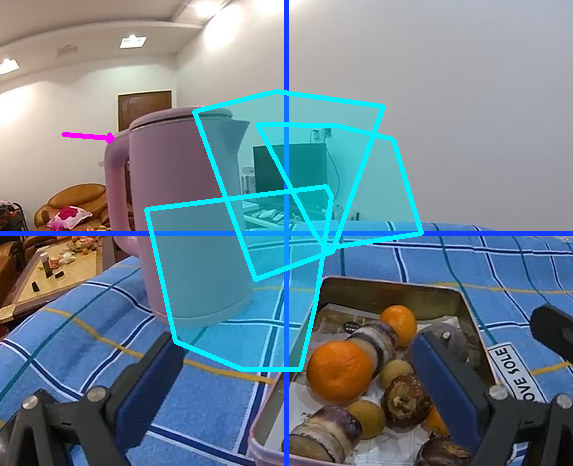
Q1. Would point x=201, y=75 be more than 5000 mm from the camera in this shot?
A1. no

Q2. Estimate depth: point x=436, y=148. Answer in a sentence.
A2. The picture puts point x=436, y=148 at a depth of 1277 mm.

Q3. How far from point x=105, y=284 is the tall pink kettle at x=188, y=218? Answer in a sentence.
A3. The tall pink kettle at x=188, y=218 and point x=105, y=284 are 180 mm apart.

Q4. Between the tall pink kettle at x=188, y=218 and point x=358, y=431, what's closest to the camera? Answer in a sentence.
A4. Of point x=358, y=431 and the tall pink kettle at x=188, y=218, the one nearer the lens is point x=358, y=431.

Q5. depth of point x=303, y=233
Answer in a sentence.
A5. Seen from the camera, point x=303, y=233 lies at a depth of 410 mm.

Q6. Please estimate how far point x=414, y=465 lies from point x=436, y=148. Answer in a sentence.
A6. distance from point x=414, y=465 to point x=436, y=148 is roughly 1503 mm

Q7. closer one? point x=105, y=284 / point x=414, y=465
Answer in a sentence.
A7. Of point x=105, y=284 and point x=414, y=465, the lower depth value goes to point x=414, y=465.

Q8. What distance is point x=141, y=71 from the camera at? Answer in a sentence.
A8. From the lens, point x=141, y=71 is about 3320 mm away.

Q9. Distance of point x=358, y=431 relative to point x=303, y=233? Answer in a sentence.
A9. The Euclidean distance from point x=303, y=233 to point x=358, y=431 measures 306 mm.

